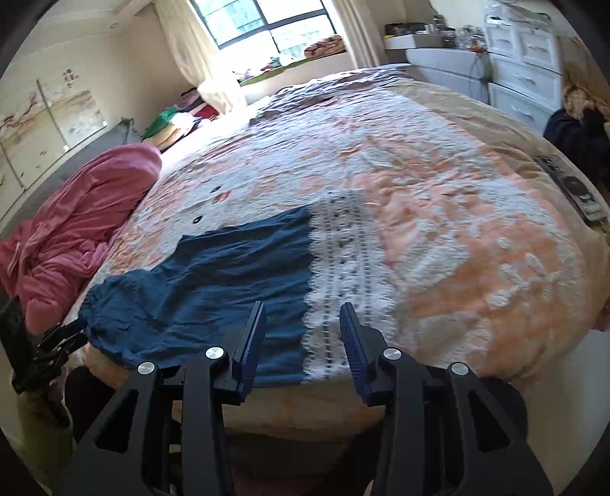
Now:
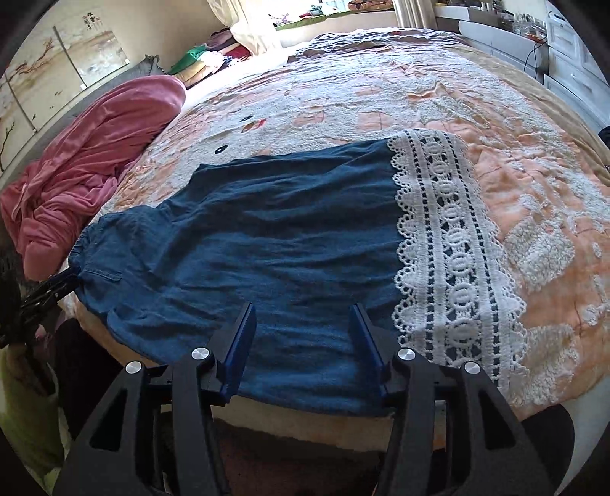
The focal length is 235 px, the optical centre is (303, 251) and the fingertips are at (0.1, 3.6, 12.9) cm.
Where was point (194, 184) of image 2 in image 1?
[180, 251]
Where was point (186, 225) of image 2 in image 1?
[177, 283]
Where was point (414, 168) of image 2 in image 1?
[324, 224]
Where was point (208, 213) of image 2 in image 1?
[192, 273]
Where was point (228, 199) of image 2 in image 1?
[206, 262]
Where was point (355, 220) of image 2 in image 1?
[284, 268]
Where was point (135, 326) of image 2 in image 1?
[147, 353]
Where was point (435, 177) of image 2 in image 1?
[338, 228]
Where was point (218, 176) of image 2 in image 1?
[197, 245]
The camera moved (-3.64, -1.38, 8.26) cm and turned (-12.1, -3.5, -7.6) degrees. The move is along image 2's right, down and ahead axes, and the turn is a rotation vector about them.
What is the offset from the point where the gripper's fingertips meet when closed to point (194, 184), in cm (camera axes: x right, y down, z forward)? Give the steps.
In image 1: (180, 251)
Lens distortion: too large to triangulate
Depth ≈ 25.9 cm
Right of the camera ≈ -13.4 cm
Down from the camera ≈ -8.3 cm
From the fingertips = (right, down, depth) - fingertips = (-13.4, -8.3, 25.9) - (0.1, 3.6, 12.9) = (-13.5, -11.9, 13.0) cm
Would the fingertips close on that exact spot? no
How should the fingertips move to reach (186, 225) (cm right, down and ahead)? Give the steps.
In image 1: (177, 283)
Lens distortion: too large to triangulate
Depth ≈ 20.0 cm
Right of the camera ≈ -10.9 cm
Down from the camera ≈ -2.4 cm
From the fingertips = (right, down, depth) - fingertips = (-10.9, -2.4, 20.0) - (0.1, 3.6, 12.9) = (-11.0, -6.0, 7.1) cm
Would the fingertips close on that exact spot? no
